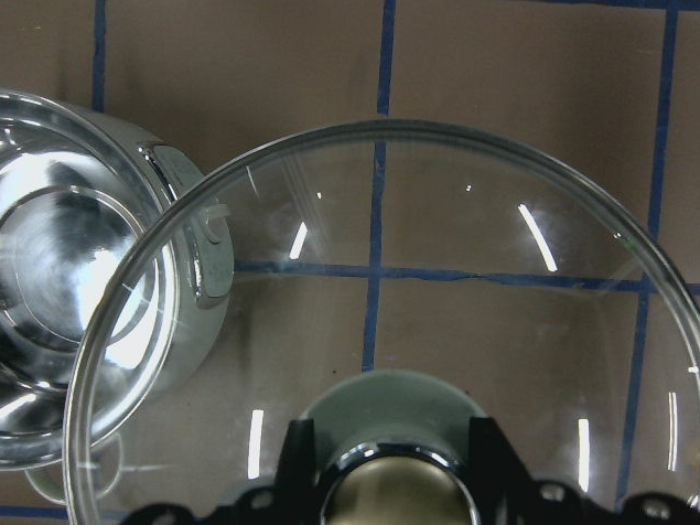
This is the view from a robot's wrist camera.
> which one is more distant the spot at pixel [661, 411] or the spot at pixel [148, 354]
spot at pixel [661, 411]
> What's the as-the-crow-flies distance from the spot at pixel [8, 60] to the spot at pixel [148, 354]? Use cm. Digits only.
29.5
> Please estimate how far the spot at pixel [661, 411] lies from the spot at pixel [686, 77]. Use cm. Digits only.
28.8
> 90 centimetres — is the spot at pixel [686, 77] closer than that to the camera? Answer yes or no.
yes
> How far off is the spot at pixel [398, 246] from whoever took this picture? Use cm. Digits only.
43.7
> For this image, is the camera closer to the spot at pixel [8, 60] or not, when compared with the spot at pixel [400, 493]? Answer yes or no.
no
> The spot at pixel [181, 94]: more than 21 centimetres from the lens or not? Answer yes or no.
yes
